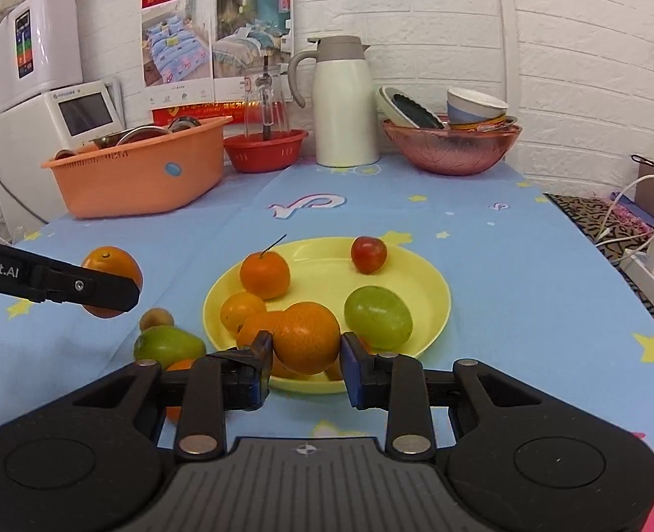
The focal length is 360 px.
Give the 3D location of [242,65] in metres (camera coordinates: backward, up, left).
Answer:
(-0.704, 0.442, 0.183)

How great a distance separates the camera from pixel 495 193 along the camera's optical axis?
1.627ft

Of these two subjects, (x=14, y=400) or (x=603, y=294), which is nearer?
(x=14, y=400)

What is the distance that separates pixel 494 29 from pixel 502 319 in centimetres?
66.5

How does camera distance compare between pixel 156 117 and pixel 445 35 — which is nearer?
pixel 445 35

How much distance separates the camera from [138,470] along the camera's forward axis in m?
0.046

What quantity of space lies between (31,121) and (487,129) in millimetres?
986

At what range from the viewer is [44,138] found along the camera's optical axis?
627 millimetres

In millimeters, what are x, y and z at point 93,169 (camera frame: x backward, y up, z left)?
(-455, 144, 351)

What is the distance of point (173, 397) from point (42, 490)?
50 mm

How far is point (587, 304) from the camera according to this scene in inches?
9.85

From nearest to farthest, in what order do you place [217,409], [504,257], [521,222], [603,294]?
[217,409] → [603,294] → [504,257] → [521,222]

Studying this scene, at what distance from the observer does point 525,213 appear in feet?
1.393

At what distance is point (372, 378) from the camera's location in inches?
3.87

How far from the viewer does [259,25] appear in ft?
2.138

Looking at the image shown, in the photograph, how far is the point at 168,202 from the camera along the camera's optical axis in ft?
1.632

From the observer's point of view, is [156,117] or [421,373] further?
[156,117]

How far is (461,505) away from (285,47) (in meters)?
0.806

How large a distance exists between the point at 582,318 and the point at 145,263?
1.409ft

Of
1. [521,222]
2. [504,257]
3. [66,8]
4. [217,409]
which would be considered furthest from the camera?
[66,8]

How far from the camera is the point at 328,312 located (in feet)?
0.477

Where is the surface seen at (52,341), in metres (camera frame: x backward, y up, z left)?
(-0.247, -0.070, 0.238)

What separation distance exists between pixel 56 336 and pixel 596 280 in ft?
1.634
